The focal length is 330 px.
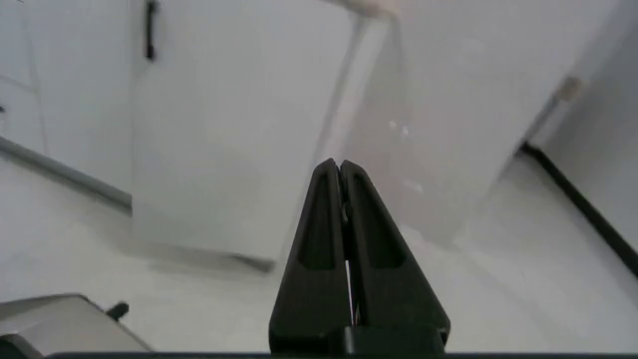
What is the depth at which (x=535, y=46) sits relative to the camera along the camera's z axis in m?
1.016

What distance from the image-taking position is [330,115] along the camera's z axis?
67.1cm

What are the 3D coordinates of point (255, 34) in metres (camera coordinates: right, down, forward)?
(-0.120, -0.285, 0.626)

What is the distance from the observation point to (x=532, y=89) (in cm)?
107.1

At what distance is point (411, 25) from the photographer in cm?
108.2

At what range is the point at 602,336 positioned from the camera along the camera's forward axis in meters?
1.168

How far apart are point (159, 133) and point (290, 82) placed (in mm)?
367

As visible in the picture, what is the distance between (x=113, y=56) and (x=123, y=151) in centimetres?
25.1

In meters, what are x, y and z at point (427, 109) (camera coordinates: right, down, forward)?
(0.399, -0.266, 1.192)

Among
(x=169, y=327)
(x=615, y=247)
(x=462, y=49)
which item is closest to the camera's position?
(x=169, y=327)

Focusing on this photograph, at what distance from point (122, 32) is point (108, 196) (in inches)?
21.44

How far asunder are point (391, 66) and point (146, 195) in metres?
0.900

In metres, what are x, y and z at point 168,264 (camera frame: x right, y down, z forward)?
(-0.411, 0.228, 0.897)

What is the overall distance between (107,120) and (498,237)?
62.62 inches

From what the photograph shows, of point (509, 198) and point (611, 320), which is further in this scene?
point (509, 198)

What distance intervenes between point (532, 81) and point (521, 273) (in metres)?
0.770

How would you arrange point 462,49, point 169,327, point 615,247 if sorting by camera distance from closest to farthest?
point 169,327 < point 462,49 < point 615,247

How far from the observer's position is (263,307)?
0.870 metres

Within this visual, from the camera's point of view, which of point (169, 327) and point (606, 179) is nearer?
point (169, 327)

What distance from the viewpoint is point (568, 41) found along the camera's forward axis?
988mm

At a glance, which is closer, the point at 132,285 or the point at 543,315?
the point at 132,285

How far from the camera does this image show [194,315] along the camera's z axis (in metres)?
0.802

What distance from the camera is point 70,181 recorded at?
1.046 meters
